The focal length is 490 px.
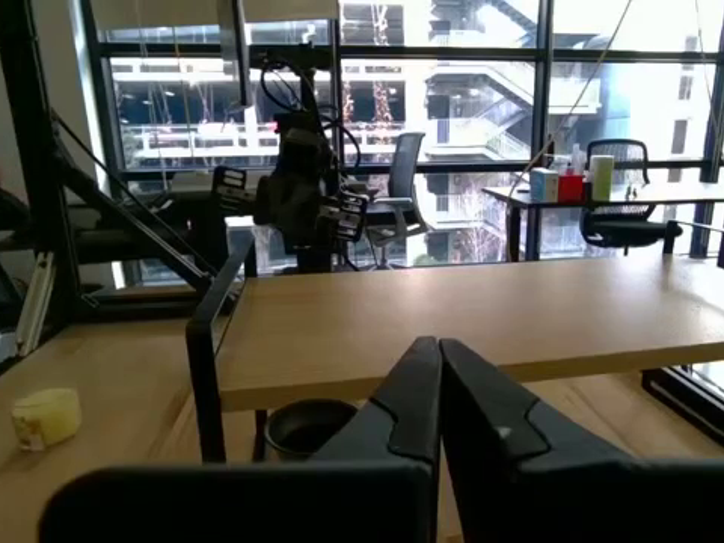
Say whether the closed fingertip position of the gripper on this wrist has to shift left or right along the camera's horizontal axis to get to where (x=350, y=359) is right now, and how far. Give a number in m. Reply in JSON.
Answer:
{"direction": "left", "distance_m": 0.024}

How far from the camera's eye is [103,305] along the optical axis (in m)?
0.765

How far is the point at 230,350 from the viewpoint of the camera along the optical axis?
27.1cm

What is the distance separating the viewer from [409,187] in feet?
11.443

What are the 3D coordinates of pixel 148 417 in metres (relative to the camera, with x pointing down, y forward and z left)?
(0.141, 0.486, 0.205)

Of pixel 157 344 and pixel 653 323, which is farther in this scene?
pixel 157 344

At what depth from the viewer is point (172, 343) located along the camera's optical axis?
664 millimetres

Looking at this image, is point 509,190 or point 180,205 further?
point 509,190

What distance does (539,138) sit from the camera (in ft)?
12.010

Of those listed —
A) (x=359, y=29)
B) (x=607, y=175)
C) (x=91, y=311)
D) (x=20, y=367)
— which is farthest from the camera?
(x=359, y=29)

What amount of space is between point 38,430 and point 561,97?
395.8cm

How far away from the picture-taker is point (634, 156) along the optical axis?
3257 millimetres

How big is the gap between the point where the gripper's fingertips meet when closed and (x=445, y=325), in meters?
0.192

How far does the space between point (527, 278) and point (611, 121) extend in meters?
4.043

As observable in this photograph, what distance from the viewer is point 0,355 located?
64.7cm

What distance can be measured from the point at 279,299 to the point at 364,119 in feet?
11.149

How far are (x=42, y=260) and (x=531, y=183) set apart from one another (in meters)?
2.227

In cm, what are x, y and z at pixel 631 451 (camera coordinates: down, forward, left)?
(15.4, 39.8, -22.9)

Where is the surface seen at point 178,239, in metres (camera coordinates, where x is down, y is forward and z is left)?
(-0.073, 1.132, 0.410)

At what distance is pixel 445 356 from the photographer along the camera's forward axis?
0.092 m

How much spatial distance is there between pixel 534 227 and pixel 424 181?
896 mm

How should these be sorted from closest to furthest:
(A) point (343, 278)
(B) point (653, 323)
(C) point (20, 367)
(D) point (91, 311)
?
(B) point (653, 323) → (A) point (343, 278) → (C) point (20, 367) → (D) point (91, 311)

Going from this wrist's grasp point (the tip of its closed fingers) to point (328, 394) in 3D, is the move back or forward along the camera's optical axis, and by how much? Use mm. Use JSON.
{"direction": "forward", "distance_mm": 126}

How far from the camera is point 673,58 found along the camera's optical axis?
3665 millimetres

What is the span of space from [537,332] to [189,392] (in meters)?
0.390

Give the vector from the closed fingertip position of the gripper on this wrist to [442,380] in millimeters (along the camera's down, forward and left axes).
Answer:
(0, -24, 5)
